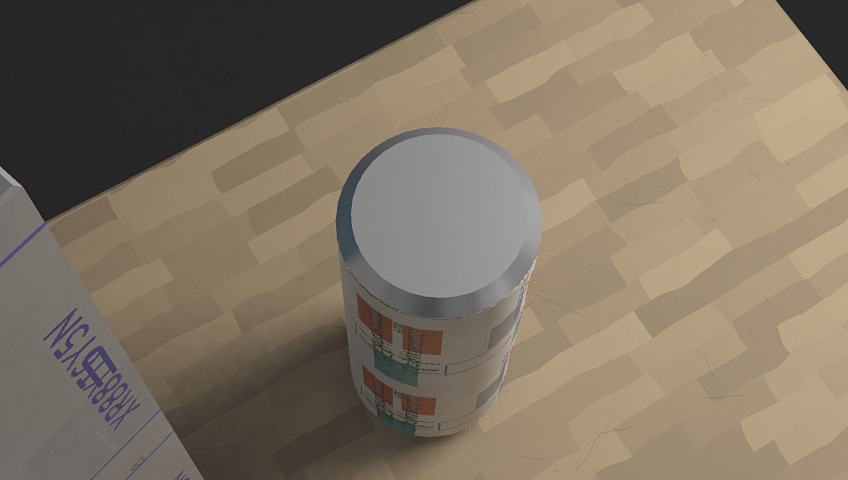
depth of the can at pixel [435, 275]	347 mm
distance from camera to the spot at [661, 315]	486 mm
the spot at [531, 254] depth value	353 mm
straight-line distance the spot at [661, 315] to the can at pixel [435, 275]	161 mm
distance from camera to the spot at [133, 183]	501 mm
which farther the spot at [752, 257] or the spot at [508, 218]	the spot at [752, 257]
camera-to-spot at [245, 20] distance	1330 mm
distance the spot at [829, 130] to the spot at [245, 20]	893 mm
